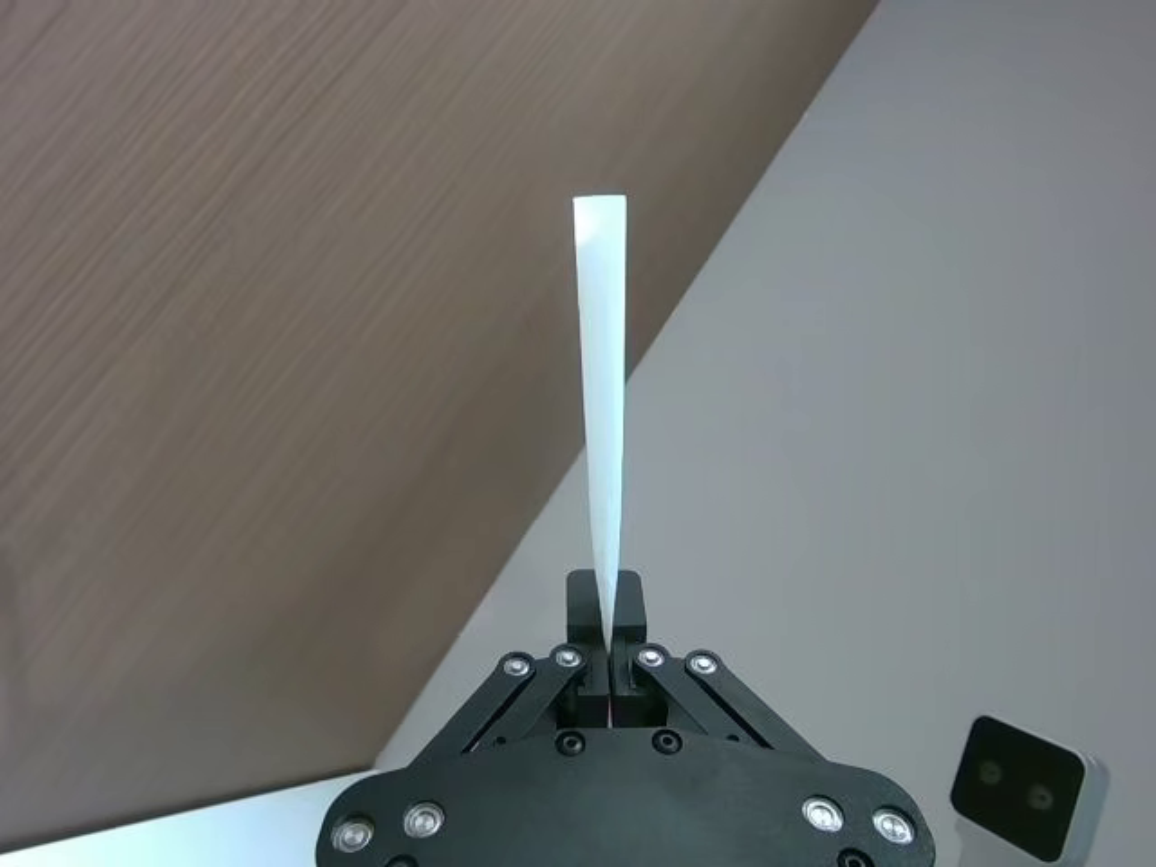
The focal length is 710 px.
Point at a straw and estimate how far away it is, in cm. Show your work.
Position in the image: (605, 416)
Edges: (599, 195), (599, 602)
Size in the image = 602 - 195 = 407 px
Real size ~ 8.7 cm
Depth = focal length * real size / size in the image = 710 * 8.7 / 407 = 15.2 cm
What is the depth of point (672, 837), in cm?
9.9
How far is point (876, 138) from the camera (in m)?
0.815
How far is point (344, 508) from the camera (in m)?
0.484
